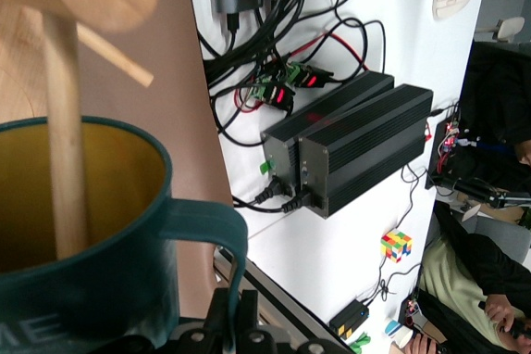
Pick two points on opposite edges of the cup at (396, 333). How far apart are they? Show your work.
True span ~ 8.9 cm
Opposite edges: (384, 326), (408, 340)
Span in the image = sqrt((408 - 384)**2 + (340 - 326)**2) = 28 px
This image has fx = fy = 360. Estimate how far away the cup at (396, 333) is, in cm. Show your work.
Depth = focal length * true span / span in the image = 360 * 8.9 / 28 = 114.4 cm
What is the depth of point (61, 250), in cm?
13.6
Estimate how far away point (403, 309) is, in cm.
128.9
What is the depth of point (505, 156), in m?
1.36
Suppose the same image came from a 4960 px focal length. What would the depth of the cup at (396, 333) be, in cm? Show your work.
Depth = focal length * true span / span in the image = 4960 * 8.9 / 28 = 1576.6 cm
